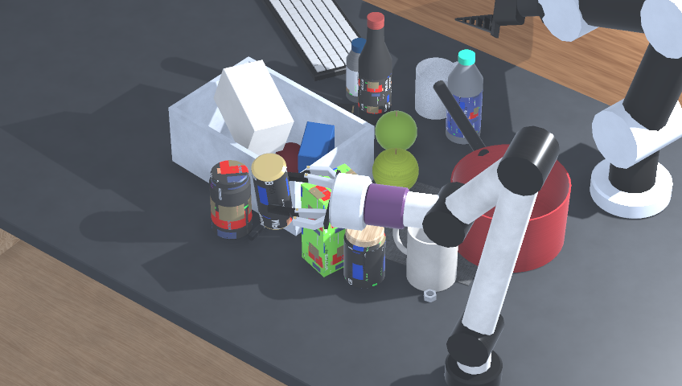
In this image, the depth of the mug at 425,89 is roughly 11.7 feet.
Along the camera's viewing axis, the spot at pixel 215,163 is 11.2 feet out.
In camera coordinates, the jar at 231,199 has a depth of 10.8 feet.
Looking at the can at 271,189 and the spot at pixel 7,372, what sits nearer the lens is the can at 271,189.
